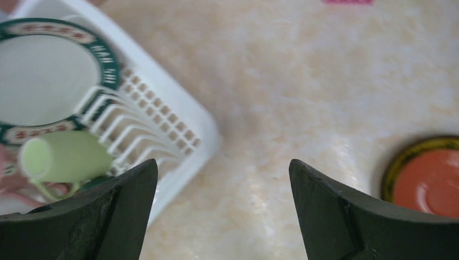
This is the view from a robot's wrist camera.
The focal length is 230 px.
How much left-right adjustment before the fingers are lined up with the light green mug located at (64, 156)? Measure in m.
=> 0.22 metres to the left or so.
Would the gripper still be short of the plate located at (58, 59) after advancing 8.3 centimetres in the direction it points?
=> Yes.
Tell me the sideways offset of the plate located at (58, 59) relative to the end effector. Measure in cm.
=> Best guess: 23 centimetres to the left.
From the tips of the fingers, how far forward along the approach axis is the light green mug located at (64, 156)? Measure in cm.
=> About 10 centimetres along the axis.
